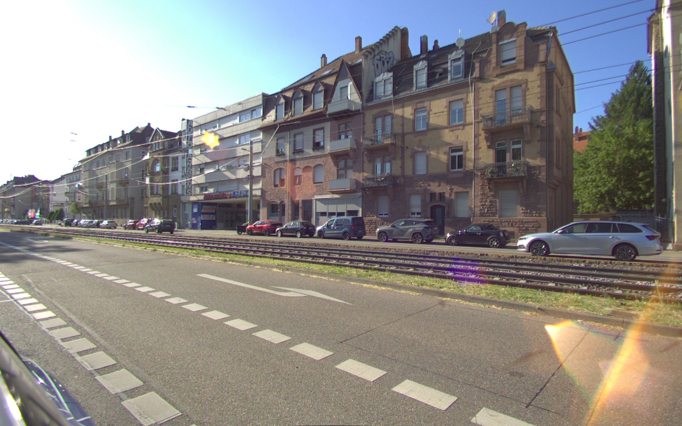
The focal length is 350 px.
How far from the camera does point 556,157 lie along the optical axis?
920 inches

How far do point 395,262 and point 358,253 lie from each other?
318cm

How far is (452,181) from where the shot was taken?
26.7 m

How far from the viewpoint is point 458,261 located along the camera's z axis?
13555mm

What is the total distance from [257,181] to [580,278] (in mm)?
37105

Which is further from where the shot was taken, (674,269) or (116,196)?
(116,196)

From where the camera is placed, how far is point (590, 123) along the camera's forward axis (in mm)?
47019

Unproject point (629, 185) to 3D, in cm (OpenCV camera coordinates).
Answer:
(3045, -262, 3668)

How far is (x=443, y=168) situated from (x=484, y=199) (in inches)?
155

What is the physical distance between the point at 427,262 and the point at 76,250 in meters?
15.6

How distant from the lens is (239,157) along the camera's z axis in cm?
4476

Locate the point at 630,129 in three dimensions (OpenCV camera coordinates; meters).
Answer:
(31.51, -8.58, 37.91)

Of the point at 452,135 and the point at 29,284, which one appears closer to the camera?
the point at 29,284

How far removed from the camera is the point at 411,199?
29035 mm

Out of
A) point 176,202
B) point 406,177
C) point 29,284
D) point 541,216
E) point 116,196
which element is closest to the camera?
point 29,284

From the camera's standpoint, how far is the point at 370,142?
31.5 meters

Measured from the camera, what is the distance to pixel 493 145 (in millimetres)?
24605

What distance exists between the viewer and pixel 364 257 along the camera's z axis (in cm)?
1454

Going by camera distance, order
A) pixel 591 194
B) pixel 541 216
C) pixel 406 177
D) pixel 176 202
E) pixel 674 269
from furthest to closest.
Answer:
pixel 176 202 → pixel 591 194 → pixel 406 177 → pixel 541 216 → pixel 674 269

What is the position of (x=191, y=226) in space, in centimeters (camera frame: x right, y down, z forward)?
(-2133, 210, 5229)

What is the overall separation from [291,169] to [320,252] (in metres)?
23.3

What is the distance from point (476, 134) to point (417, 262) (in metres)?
16.4

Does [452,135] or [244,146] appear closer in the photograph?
[452,135]
